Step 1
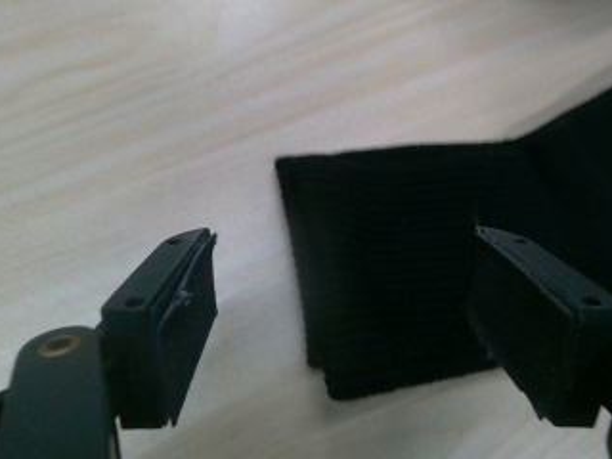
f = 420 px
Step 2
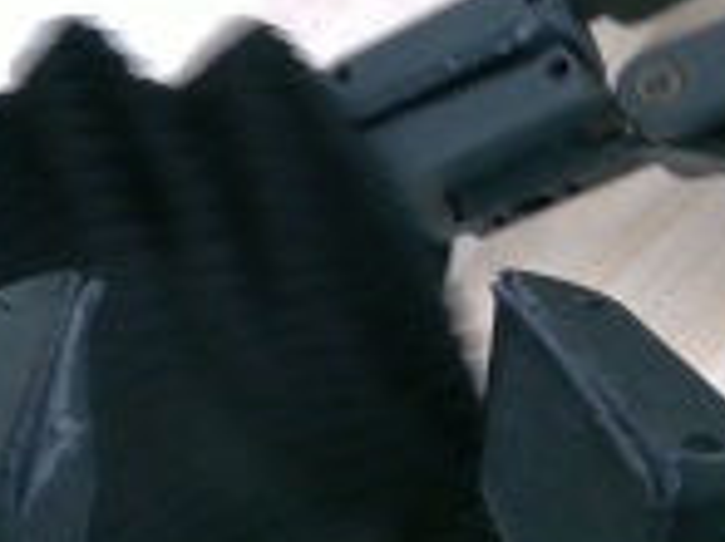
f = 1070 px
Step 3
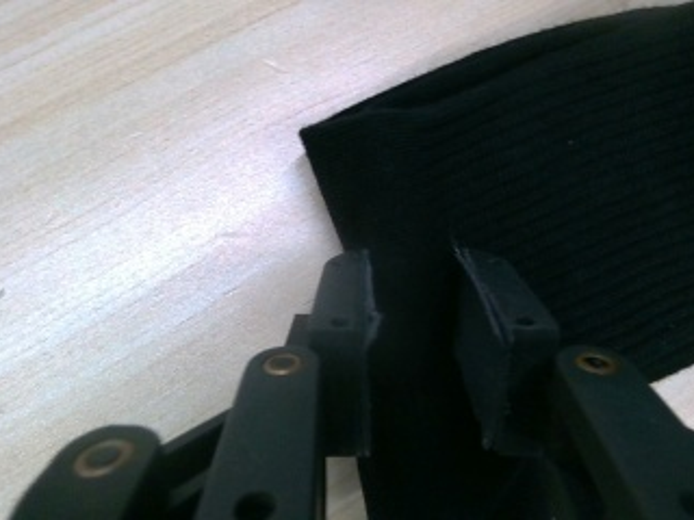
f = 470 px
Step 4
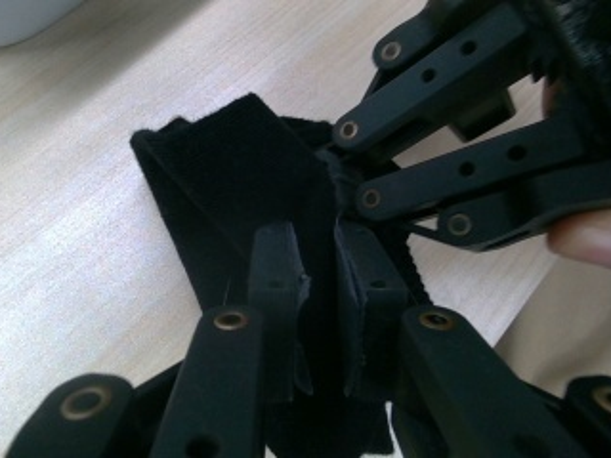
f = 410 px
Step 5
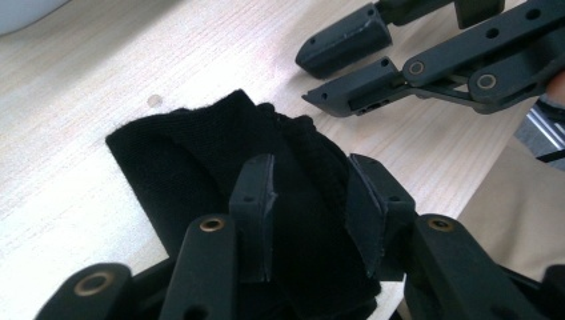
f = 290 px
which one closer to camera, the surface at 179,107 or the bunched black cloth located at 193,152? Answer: The bunched black cloth located at 193,152
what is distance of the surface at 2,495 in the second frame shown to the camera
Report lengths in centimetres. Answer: 6.5 cm
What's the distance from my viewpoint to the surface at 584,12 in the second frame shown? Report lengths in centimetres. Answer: 14.5 cm
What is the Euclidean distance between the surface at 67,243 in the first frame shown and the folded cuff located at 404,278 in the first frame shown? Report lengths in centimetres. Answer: 10.9 cm
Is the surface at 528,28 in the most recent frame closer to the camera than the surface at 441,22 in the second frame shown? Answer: Yes
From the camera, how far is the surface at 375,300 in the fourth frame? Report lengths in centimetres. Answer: 7.3 cm
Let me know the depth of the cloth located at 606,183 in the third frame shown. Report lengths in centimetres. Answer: 9.8 cm
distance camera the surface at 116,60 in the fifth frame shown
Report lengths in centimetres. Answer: 12.8 cm
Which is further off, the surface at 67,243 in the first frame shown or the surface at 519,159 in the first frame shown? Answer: The surface at 519,159 in the first frame shown
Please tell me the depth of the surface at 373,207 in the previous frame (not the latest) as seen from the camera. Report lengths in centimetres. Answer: 9.7 cm
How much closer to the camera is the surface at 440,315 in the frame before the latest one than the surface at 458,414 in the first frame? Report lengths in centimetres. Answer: 6.1 cm
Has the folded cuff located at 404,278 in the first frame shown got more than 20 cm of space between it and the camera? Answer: No
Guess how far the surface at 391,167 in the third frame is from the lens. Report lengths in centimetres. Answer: 9.5 cm
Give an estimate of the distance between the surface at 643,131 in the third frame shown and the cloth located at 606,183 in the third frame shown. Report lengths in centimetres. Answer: 1.5 cm
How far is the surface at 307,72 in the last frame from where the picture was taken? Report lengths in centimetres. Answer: 14.9 cm
